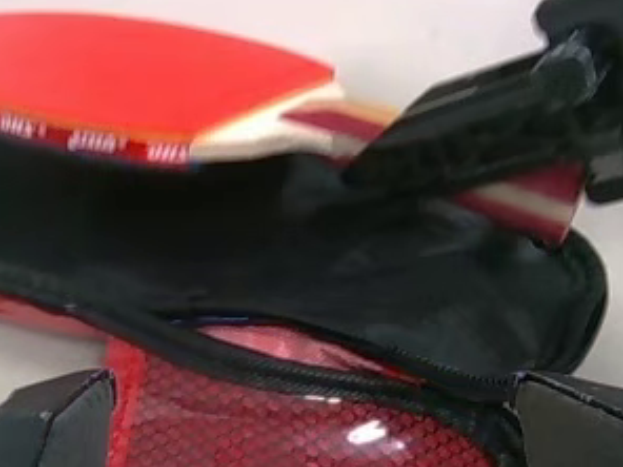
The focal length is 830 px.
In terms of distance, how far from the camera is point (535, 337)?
0.825ft

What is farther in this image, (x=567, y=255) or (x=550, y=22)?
(x=567, y=255)

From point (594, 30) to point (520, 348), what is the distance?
89mm

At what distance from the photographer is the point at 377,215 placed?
293 millimetres

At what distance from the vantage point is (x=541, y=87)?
0.673ft

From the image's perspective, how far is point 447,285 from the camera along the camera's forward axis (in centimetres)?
26.7

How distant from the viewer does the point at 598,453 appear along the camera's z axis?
83 millimetres

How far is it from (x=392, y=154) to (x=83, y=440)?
174 millimetres

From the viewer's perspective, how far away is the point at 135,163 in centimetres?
24.6

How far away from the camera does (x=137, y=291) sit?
0.827 ft

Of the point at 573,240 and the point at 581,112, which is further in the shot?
the point at 573,240

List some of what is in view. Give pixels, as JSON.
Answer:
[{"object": "paddle", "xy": [112, 74]}]

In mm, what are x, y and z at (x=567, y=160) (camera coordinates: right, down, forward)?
(66, -18, 224)

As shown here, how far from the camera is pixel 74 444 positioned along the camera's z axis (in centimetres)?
8.0

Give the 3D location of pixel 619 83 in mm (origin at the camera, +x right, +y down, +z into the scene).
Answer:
(74, -36, 212)

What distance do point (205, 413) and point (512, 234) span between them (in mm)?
133

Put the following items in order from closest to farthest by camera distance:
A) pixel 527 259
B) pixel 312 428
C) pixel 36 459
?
pixel 36 459
pixel 312 428
pixel 527 259

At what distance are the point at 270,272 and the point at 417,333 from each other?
52mm
